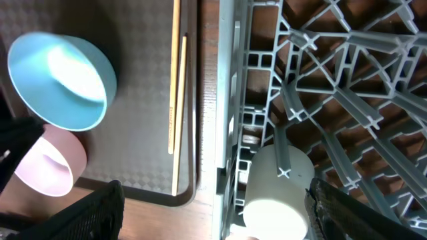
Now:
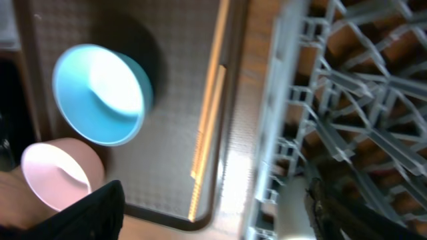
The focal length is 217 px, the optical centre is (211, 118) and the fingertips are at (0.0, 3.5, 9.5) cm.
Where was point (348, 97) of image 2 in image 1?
[312, 57]
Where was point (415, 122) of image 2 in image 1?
[381, 78]
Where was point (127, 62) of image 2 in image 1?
[78, 46]
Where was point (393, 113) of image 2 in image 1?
[356, 70]
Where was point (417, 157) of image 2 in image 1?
[373, 113]
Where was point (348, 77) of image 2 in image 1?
[306, 35]
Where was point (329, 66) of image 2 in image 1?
[289, 25]
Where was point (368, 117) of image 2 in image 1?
[334, 77]
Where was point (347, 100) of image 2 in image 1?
[312, 61]
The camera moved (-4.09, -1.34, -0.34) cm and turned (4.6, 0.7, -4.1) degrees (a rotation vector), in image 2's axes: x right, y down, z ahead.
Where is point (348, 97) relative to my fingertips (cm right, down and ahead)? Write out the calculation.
Match in image 1: (312, 57)
Lens distortion: small
Without the rotation = (312, 57) rotated by (-4.6, -0.7, 4.1) degrees = (310, 83)
Shift in x = 310 - 348 = -38 px
Pixels from centre = 310 - 211 = 99 px
Depth = (focal length · move right - pixels from centre · move ahead) / shift = (217 · (-4.09) - 99 · (-0.34)) / (-38) = (-887.53 - (-33.66)) / (-38) = -853.87 / (-38) = 22.5 cm
Right of the camera ≈ 14.4 cm
Down from the camera ≈ -2.3 cm
From the fingertips = (right, down, depth) - fingertips = (14.4, -2.3, 22.5) - (0.0, 3.5, 9.5) = (14.4, -5.8, 13.0) cm
Would closing now pinch that exact spot? no
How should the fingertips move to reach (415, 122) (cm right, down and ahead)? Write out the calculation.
Match in image 1: (381, 78)
Lens distortion: small
Without the rotation = (381, 78) rotated by (-4.6, -0.7, 4.1) degrees = (377, 108)
Shift in x = 377 - 415 = -38 px
Pixels from centre = 377 - 211 = 166 px
Depth = (focal length · move right - pixels from centre · move ahead) / shift = (217 · (-4.09) - 166 · (-0.34)) / (-38) = (-887.53 - (-56.44)) / (-38) = -831.09 / (-38) = 21.9 cm
Right of the camera ≈ 20.8 cm
Down from the camera ≈ 0.3 cm
From the fingertips = (right, down, depth) - fingertips = (20.8, 0.3, 21.9) - (0.0, 3.5, 9.5) = (20.8, -3.2, 12.4) cm
Would closing now pinch that exact spot? no
